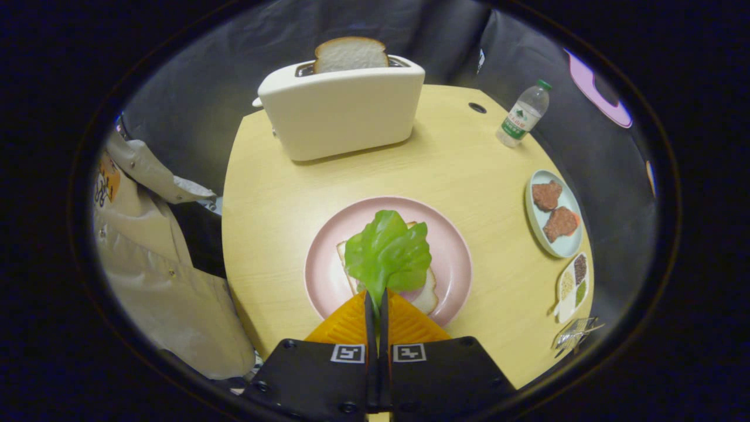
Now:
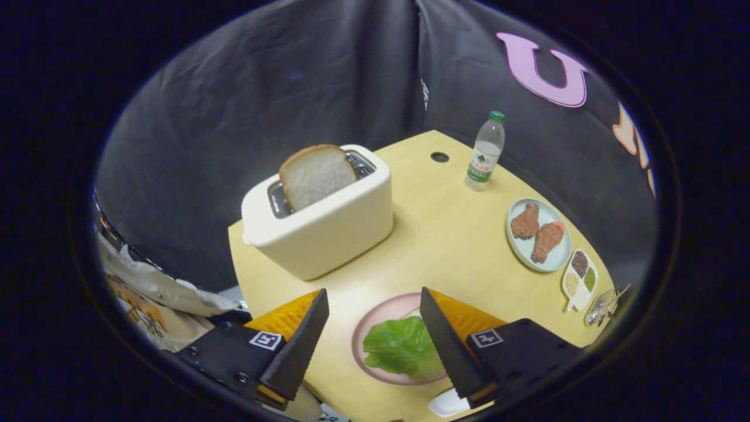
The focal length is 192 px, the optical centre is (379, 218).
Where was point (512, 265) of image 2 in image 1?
[521, 228]
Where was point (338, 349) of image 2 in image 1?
[294, 249]
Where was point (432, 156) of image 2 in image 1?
[470, 104]
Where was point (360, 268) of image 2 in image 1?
[358, 167]
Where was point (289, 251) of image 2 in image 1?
[292, 108]
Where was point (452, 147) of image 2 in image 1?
[492, 107]
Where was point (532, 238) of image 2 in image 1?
[548, 212]
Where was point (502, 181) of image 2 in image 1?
[533, 150]
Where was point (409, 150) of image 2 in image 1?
[449, 93]
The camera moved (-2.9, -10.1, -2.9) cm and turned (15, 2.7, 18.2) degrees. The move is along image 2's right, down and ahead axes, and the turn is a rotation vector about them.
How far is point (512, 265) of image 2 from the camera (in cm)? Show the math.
In image 1: (521, 228)
Lens distortion: too large to triangulate
Depth: about 31.6 cm
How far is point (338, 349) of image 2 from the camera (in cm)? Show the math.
In image 1: (294, 249)
Lens distortion: too large to triangulate
Depth: about 23.7 cm
